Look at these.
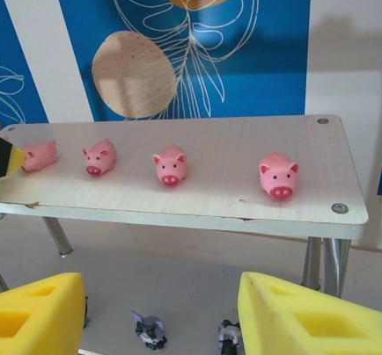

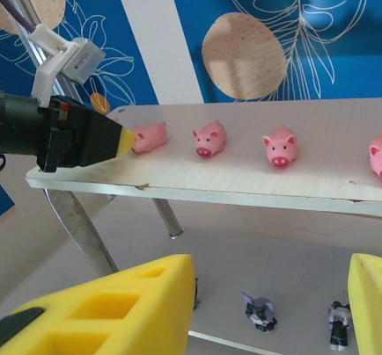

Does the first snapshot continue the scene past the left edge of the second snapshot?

no

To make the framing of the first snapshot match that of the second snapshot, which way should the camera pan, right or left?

left

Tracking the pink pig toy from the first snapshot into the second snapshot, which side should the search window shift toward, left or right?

right

